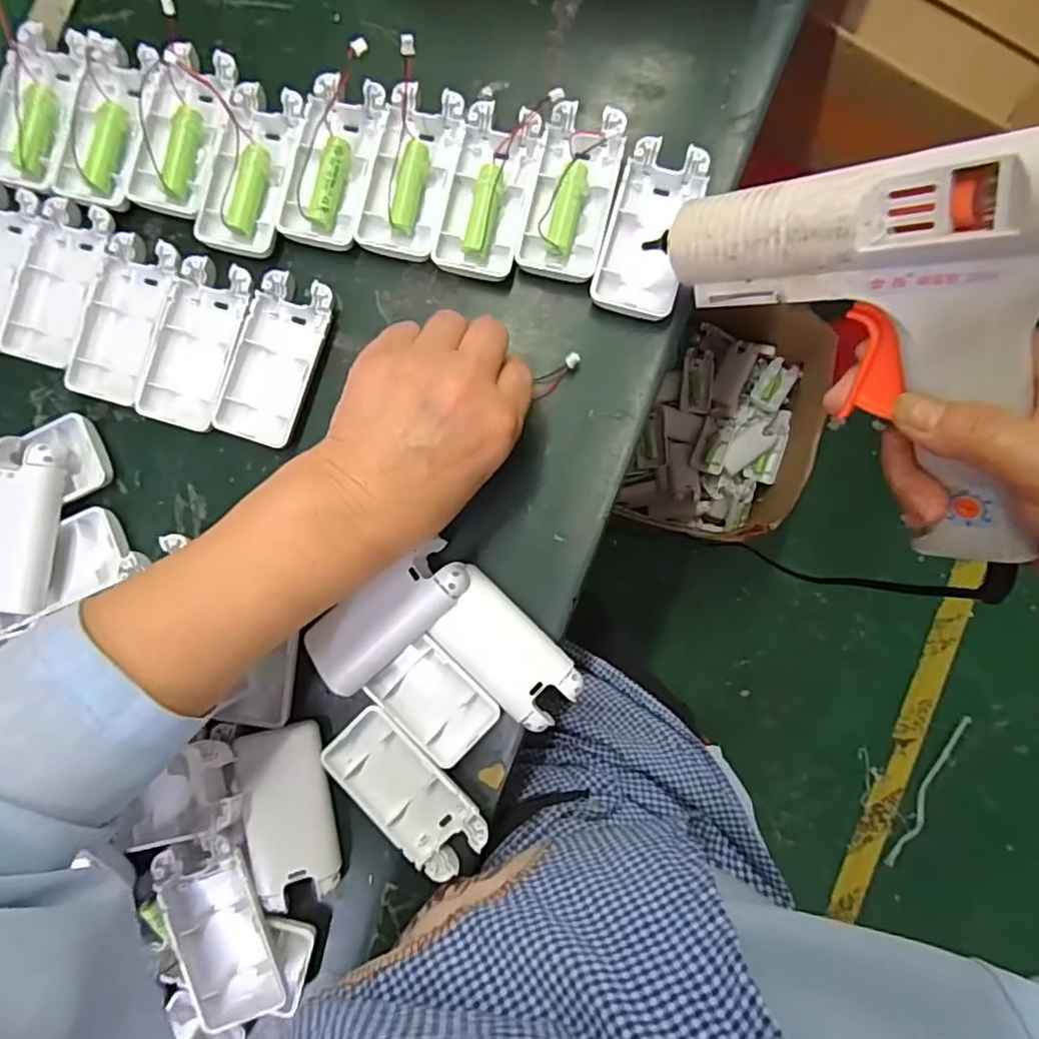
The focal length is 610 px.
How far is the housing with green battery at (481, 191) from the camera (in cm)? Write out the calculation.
Edges: (525, 107), (481, 281)
Physical size: about 10.1 cm
Apparent size = sqrt((525 - 481)^2 + (281 - 107)^2) = 179 px
Distance = focal length * physical size / apparent size = 610 * 10.1 / 179 = 34.4 cm
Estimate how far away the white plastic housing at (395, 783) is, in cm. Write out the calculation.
Edges: (350, 722), (480, 852)
Physical size: about 10.1 cm
Apparent size = sqrt((480 - 350)^2 + (852 - 722)^2) = 184 px
Distance = focal length * physical size / apparent size = 610 * 10.1 / 184 = 33.5 cm
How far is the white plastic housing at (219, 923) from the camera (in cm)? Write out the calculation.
Edges: (187, 841), (249, 1022)
Physical size: about 10.1 cm
Apparent size = sqrt((249 - 187)^2 + (1022 - 841)^2) = 191 px
Distance = focal length * physical size / apparent size = 610 * 10.1 / 191 = 32.3 cm
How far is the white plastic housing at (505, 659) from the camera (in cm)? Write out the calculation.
Edges: (463, 566), (582, 681)
Physical size: about 9.1 cm
Apparent size = sqrt((582 - 463)^2 + (681 - 566)^2) = 165 px
Distance = focal length * physical size / apparent size = 610 * 9.1 / 165 = 33.6 cm
